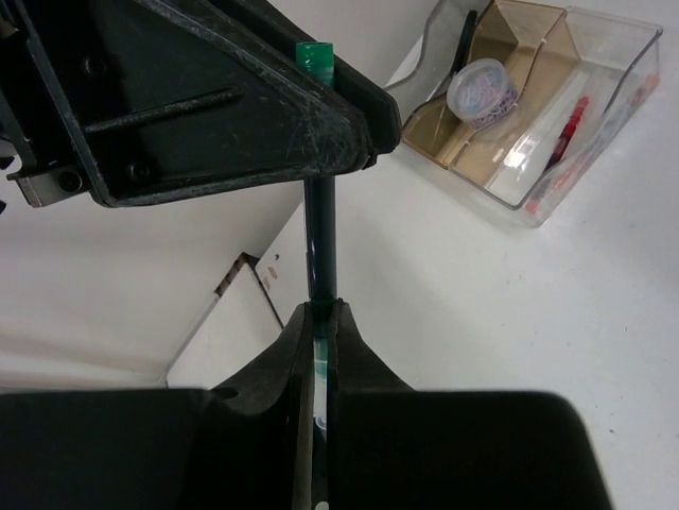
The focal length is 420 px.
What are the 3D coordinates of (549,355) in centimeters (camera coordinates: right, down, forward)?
(16.9, 7.9, 33.8)

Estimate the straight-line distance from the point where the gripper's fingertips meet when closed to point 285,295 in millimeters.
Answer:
450

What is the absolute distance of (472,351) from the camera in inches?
15.10

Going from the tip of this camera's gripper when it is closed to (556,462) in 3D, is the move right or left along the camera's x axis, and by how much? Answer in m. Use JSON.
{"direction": "right", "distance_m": 0.021}

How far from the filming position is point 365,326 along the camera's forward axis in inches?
18.82

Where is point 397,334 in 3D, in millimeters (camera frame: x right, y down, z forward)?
(59, 81, 445)

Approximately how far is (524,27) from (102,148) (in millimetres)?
418

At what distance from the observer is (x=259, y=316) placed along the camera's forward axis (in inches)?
24.25

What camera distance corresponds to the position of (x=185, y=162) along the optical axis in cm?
12.5

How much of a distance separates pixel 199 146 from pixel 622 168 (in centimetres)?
35.1

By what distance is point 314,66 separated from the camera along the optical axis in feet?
0.346

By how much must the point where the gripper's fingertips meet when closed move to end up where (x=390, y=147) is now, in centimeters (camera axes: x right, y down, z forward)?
(1.8, -4.9, -3.8)

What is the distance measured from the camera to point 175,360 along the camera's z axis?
29.92 inches

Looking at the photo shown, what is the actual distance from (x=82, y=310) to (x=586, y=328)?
65.2 cm

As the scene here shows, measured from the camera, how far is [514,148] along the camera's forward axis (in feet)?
1.344

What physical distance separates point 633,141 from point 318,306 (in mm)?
339

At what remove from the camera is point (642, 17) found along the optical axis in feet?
1.187

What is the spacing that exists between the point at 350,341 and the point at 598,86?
1.282 feet

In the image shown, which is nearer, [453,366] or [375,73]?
[453,366]

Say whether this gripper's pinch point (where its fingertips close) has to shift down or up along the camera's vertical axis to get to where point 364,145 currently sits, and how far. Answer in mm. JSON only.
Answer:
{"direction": "up", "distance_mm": 46}

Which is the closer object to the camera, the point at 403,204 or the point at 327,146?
the point at 327,146

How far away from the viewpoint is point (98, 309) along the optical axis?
24.97 inches

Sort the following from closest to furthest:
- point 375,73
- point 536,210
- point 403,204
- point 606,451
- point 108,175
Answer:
point 108,175, point 606,451, point 536,210, point 403,204, point 375,73

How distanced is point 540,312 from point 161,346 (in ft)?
2.067

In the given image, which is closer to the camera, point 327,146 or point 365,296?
point 327,146

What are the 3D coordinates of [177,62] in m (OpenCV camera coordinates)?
(-0.043, -0.051, 0.109)

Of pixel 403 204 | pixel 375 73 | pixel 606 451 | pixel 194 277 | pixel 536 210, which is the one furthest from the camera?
pixel 194 277
